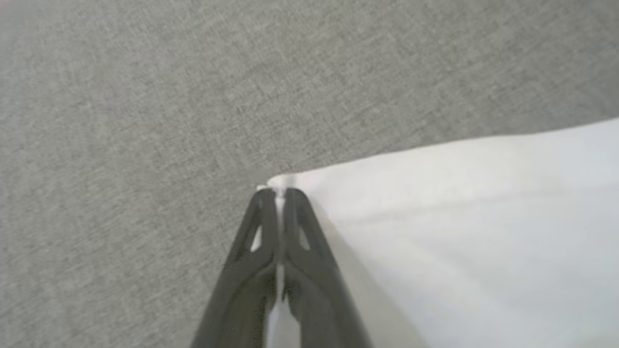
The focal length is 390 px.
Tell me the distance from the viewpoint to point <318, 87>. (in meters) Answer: ~0.115 meters.
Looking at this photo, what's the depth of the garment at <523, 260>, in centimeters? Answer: ~9.0 centimeters.
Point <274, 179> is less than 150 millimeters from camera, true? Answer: Yes.
